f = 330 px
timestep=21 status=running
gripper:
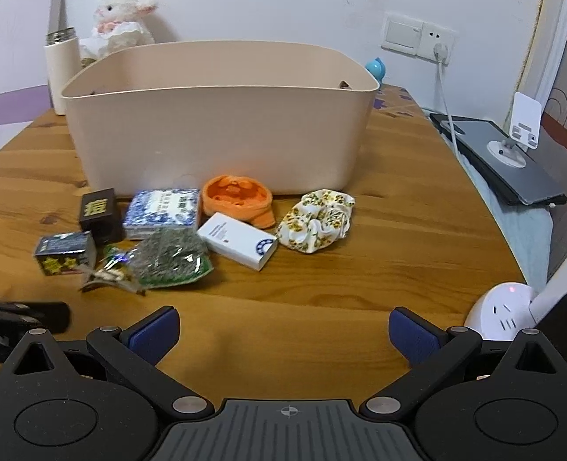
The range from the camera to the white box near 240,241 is 10.2in.
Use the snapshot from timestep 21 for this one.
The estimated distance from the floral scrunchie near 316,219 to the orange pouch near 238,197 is 3.0in.
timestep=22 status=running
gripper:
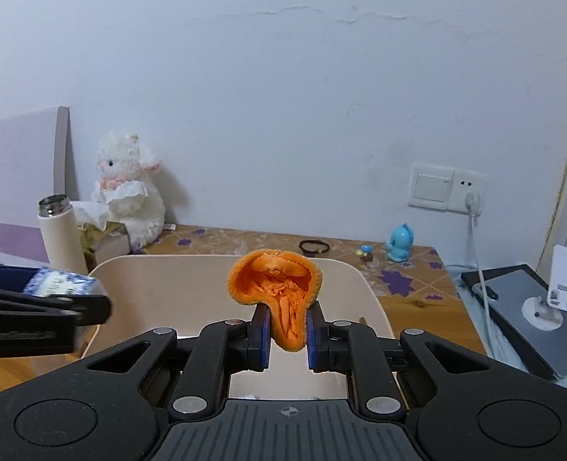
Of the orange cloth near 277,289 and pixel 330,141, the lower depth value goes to the orange cloth near 277,289.
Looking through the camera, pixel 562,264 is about 16.9in away.
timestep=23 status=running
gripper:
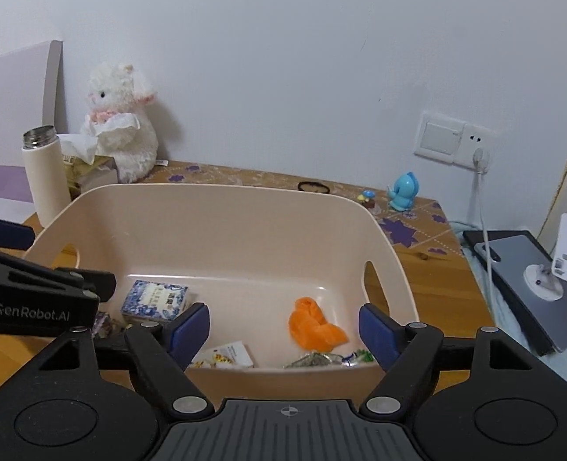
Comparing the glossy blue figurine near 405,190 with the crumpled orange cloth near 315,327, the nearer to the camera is the crumpled orange cloth.
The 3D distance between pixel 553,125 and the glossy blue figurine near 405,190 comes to 15.7in.
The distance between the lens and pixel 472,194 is 24.6in.
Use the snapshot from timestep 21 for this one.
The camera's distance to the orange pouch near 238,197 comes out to 11.7in.
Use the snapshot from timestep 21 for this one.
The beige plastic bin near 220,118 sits 9.7in from the camera.
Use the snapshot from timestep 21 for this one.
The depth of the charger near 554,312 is 5.4in.
